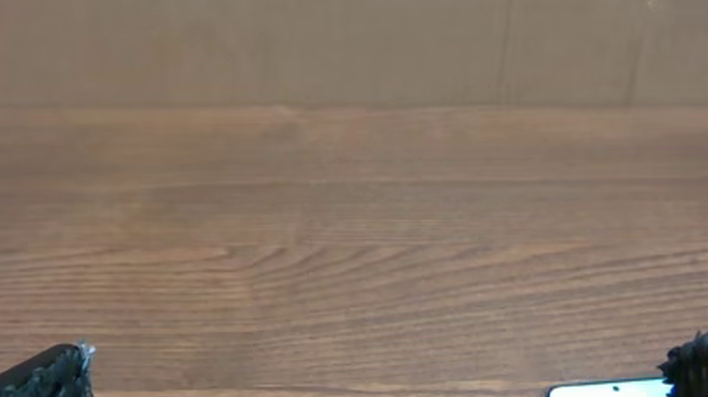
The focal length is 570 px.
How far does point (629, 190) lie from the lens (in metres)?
0.469

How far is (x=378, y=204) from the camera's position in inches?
17.86

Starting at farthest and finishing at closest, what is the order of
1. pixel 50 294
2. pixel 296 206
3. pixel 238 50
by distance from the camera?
pixel 238 50
pixel 296 206
pixel 50 294

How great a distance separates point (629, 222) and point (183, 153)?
1.261 feet

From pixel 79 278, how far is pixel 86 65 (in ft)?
1.020

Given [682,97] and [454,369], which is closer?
[454,369]

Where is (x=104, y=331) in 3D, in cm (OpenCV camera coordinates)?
(-14.6, 7.8, 34.1)

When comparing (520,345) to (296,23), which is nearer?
(520,345)

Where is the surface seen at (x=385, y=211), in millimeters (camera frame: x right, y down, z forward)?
(25, 10, 446)

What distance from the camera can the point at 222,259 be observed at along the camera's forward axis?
0.396 meters

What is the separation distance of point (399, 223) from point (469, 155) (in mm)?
130

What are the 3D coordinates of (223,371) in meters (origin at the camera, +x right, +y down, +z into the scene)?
(-0.070, 0.093, 0.314)

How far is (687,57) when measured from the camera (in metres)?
0.597

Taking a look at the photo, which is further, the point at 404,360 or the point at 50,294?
the point at 50,294

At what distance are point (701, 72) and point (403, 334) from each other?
0.493 meters

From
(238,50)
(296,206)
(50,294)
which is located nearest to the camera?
(50,294)

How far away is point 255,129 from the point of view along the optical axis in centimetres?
57.2

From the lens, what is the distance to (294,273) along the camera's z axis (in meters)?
0.385

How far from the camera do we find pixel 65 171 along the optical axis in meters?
0.500

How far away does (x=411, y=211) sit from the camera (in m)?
0.446

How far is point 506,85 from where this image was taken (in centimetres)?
61.3

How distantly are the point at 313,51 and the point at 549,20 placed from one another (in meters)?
0.247

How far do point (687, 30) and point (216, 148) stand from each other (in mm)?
499
